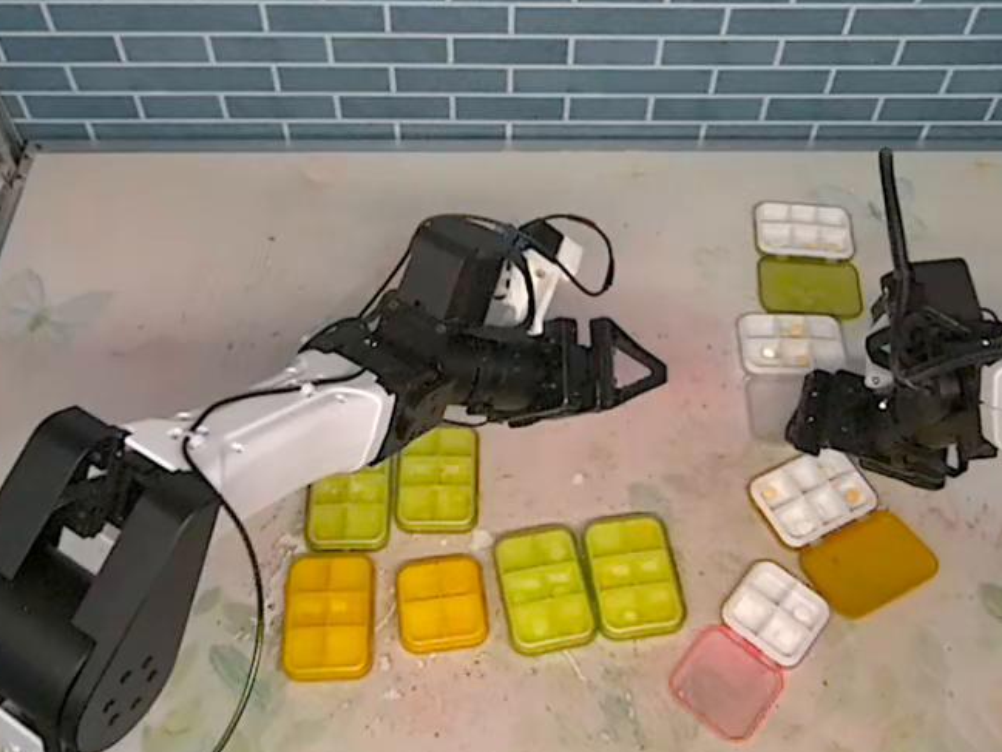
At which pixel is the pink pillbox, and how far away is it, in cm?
(775, 618), 89.7 cm
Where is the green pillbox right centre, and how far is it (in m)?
(632, 561), 0.921 m
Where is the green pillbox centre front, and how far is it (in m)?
(550, 598), 0.898 m
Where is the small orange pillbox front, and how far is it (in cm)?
(442, 606), 90.0 cm
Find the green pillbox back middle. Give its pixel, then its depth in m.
(437, 465), 0.973 m
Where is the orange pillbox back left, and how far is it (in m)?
(329, 601), 0.902 m
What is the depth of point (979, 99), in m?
1.235
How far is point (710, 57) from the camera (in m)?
1.180
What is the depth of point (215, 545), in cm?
51.3
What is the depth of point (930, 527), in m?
0.960
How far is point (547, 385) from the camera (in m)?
0.801
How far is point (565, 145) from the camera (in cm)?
126.6
